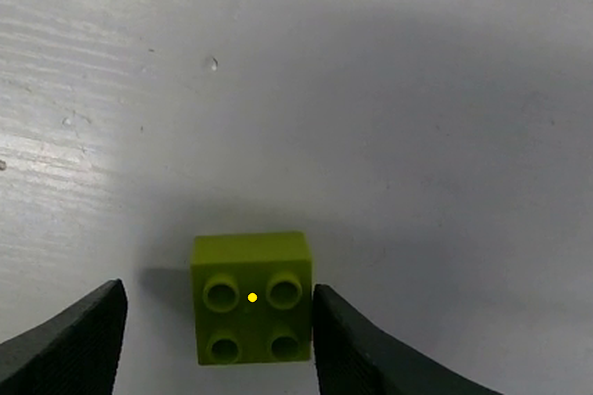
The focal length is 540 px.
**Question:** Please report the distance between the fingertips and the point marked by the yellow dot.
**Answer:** 1.4 cm

